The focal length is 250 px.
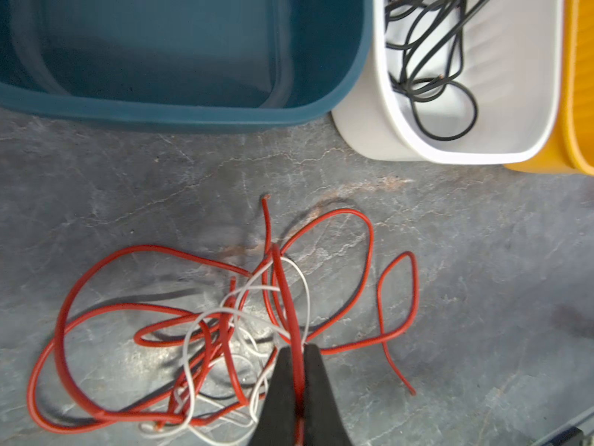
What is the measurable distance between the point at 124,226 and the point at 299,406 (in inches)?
4.87

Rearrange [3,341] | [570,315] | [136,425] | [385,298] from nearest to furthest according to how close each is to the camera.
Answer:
[3,341] < [136,425] < [385,298] < [570,315]

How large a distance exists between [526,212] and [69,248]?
1.362ft

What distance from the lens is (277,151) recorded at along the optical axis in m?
0.167

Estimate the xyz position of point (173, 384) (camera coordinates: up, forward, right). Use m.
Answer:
(-0.091, 0.150, -0.074)

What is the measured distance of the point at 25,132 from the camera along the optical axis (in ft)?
0.382

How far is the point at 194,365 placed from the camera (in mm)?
154

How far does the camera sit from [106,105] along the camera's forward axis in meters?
0.075

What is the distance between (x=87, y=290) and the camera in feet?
0.427

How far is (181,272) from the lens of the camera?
0.148 metres

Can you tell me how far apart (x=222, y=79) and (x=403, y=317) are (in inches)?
8.74

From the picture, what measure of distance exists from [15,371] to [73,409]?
33 millimetres

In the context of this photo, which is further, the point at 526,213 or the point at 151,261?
the point at 526,213

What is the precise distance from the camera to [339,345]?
197mm

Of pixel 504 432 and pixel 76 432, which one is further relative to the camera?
pixel 504 432

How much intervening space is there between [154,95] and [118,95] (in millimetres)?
16

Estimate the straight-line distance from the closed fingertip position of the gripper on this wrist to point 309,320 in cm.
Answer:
9.2

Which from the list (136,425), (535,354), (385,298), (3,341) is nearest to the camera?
(3,341)

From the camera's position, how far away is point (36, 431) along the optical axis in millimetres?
126

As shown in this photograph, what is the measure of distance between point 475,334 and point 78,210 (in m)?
0.349

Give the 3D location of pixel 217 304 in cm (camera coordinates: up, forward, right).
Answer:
(-4.8, 15.8, -5.0)

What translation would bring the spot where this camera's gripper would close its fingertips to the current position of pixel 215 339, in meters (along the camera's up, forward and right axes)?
(-0.018, 0.061, -0.048)

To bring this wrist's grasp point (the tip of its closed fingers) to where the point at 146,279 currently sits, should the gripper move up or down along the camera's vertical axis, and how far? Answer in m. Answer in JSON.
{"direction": "up", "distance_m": 0.020}

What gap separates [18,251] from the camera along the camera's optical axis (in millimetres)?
118

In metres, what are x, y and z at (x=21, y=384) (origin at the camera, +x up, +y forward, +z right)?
(-0.074, 0.122, -0.136)

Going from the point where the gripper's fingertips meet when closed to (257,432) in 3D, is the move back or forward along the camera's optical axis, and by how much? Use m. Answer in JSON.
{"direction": "back", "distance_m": 0.035}

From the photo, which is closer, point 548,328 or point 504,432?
point 504,432
